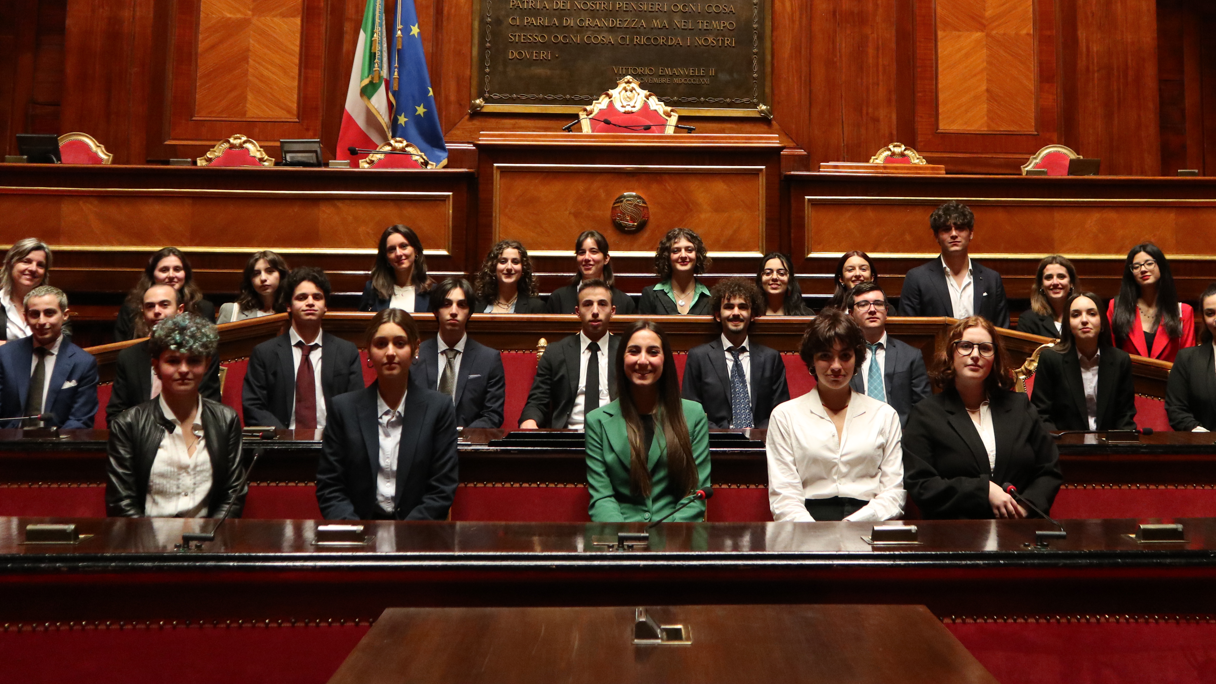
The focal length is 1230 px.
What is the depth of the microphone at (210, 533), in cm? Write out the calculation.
Edge pixels: (260, 455), (177, 549)
True size parallel to the image plane ≈ 26.2 cm
Size in the image = √((260 − 177)² + (549 − 455)²) = 125 px
Distance from the camera = focal length × true size ÷ size in the image = 1230 × 26.2 ÷ 125 = 257.8 cm
